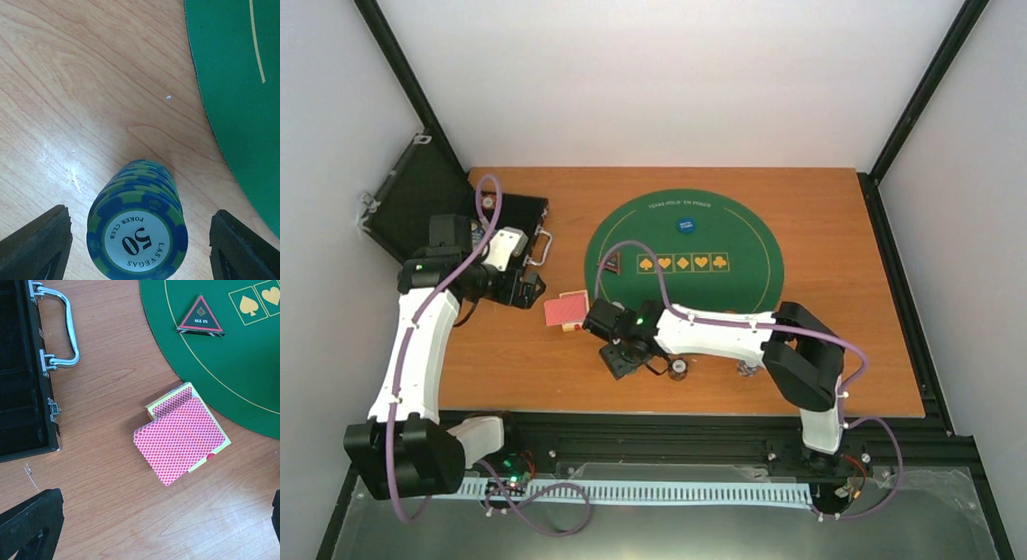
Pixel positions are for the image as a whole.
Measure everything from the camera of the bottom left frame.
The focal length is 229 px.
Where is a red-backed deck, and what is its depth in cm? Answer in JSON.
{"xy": [181, 433], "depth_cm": 25.9}
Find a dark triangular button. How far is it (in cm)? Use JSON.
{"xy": [200, 321], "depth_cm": 31.0}
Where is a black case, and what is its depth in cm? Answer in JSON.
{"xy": [11, 385], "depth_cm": 25.4}
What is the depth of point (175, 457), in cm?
25.4
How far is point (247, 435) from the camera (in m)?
0.30
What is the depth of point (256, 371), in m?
0.32
